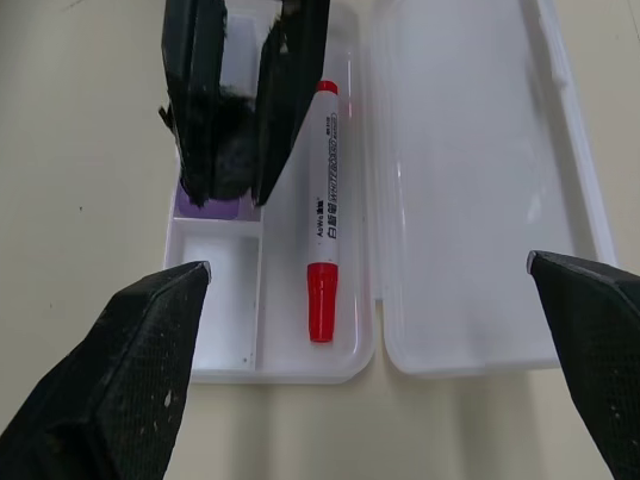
Query: How much is the distance from the red marker at (323, 211) to the spot at (327, 449)? I need it in cm. Reply in plain English.
Result: About 9.6 cm, straight-line.
Query: How much is the distance from the spot at (579, 297) to the spot at (182, 270)? I need it in cm. Reply in plain English.
Result: About 7.4 cm, straight-line.
Query: How much is the distance from the spot at (296, 116) to the spot at (577, 241)? I need it in cm. Reply in plain English.
Result: About 8.6 cm, straight-line.
Query: How much is the distance from the spot at (172, 89) to the spot at (637, 338)? I need it in cm. Reply in plain English.
Result: About 11.0 cm, straight-line.
Query: How much distance separates the camera from the red marker at (323, 211)? I need it in cm. Reply in plain English.
Result: Its depth is about 20.7 cm.
Query: Which object has the greater depth, the spot at (182, 270) or the spot at (296, 116)? Reply in plain English.
Result: I think the spot at (296, 116).
Query: Depth check: is the spot at (172, 89) in front of the spot at (579, 297) from the camera's point of view? Write 1 for yes and 0 for no.
Result: 0
